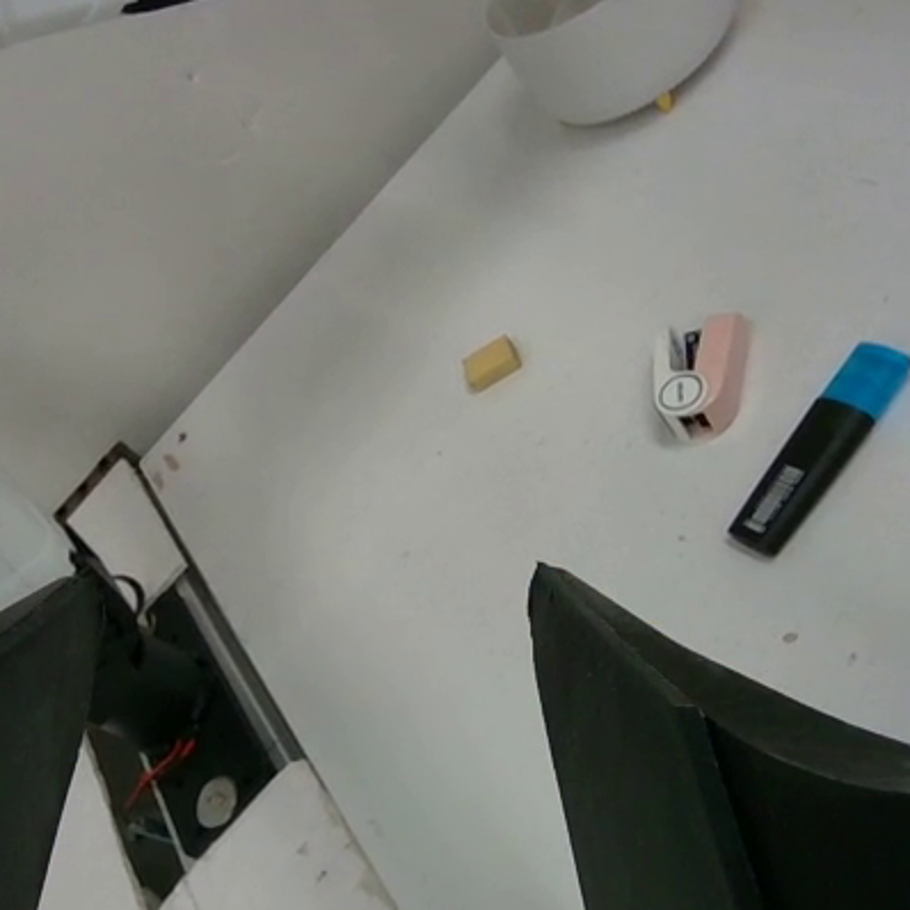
Operator: Is nudging the tan eraser to the left in the camera frame the way to close the gap between it and the gripper?
A) yes B) no
Robot: A
Operator: In the unaltered camera image, is the tan eraser to the right or left of the gripper?
A) right B) left
Robot: A
